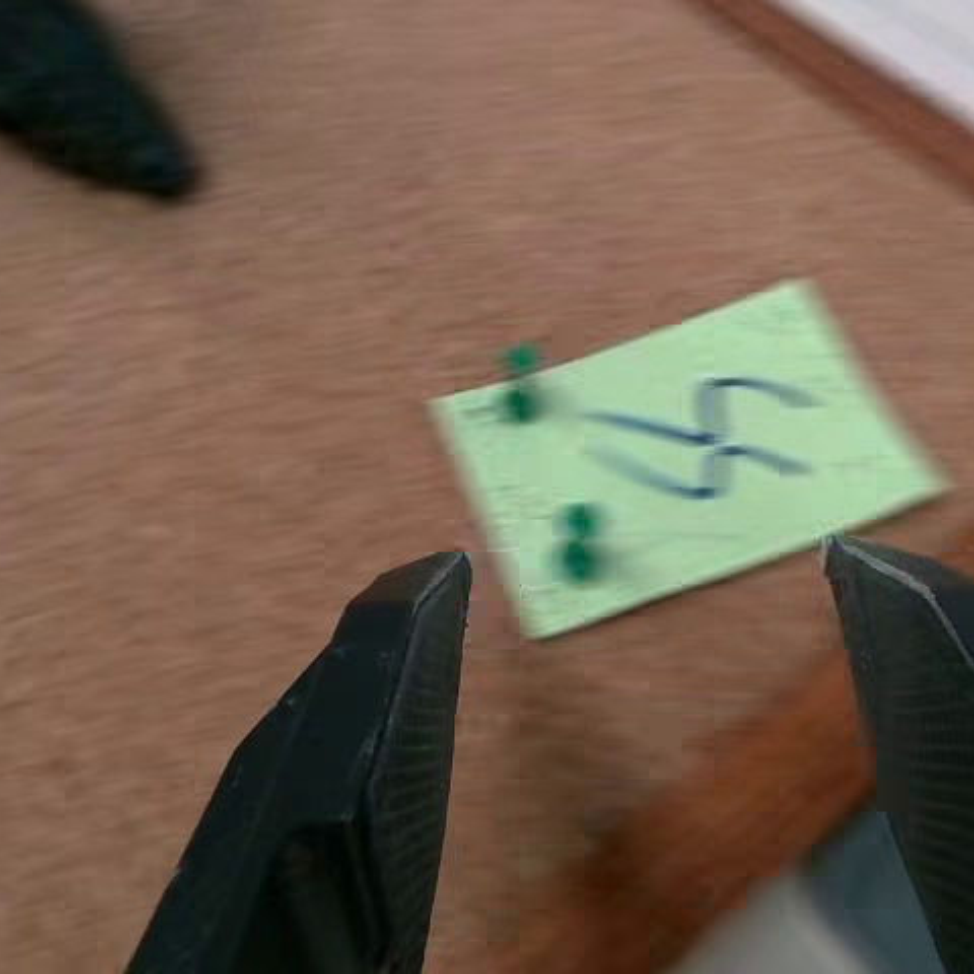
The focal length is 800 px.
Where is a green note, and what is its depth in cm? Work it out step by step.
Position in the image: (727, 437)
Edge pixels: (484, 521), (871, 387)
Size in pixels = sqrt((871 - 484)**2 + (521 - 387)**2) = 410 px
Real size ~ 7.8 cm
Depth = focal length * real size / size in pixels = 800 * 7.8 / 410 = 15.2 cm
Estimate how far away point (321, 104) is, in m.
0.195
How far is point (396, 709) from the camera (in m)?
0.070
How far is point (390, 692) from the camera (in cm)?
7.0
